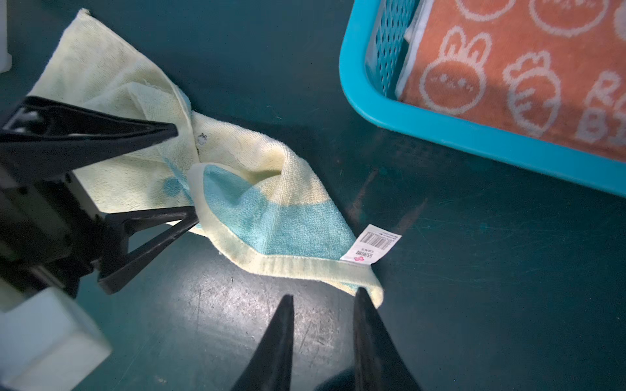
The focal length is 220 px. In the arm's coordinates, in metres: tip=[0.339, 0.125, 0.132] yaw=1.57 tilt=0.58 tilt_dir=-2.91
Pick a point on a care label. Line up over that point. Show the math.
Care label: at (375, 242)
Spot straight below the gripper: (328, 257)
Error right in the image ≈ 0.039 m
Error up in the image ≈ 0.014 m
Image right, in the arm's axes = (cos(yaw), sin(yaw)) = (cos(1.57), sin(1.57)) = (0.001, 1.000)
Image up, in the arm's axes = (-sin(yaw), cos(yaw)) = (-1.000, 0.001)
Move = error right × image right + error up × image up = 0.039 × (0.001, 1.000) + 0.014 × (-1.000, 0.001) = (-0.014, 0.039) m
Goal = tip + move = (0.339, 0.125) + (-0.014, 0.039) = (0.325, 0.164) m
Length of the move = √((-0.014)² + 0.039²) = 0.041 m
Already lined up (within 0.02 m)? 0.041 ≥ 0.02, so no
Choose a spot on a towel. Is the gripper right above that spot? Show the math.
Towel: at (272, 222)
Spot straight below the gripper: (328, 257)
Error right in the image ≈ -0.043 m
Error up in the image ≈ 0.030 m
Image right, in the arm's axes = (cos(yaw), sin(yaw)) = (cos(1.57), sin(1.57)) = (0.001, 1.000)
Image up, in the arm's axes = (-sin(yaw), cos(yaw)) = (-1.000, 0.001)
Move = error right × image right + error up × image up = -0.043 × (0.001, 1.000) + 0.030 × (-1.000, 0.001) = (-0.030, -0.043) m
Goal = tip + move = (0.339, 0.125) + (-0.030, -0.043) = (0.309, 0.082) m
Length of the move = √((-0.030)² + (-0.043)²) = 0.052 m
Lined up (within 0.02 m)? 0.052 ≥ 0.02, so no
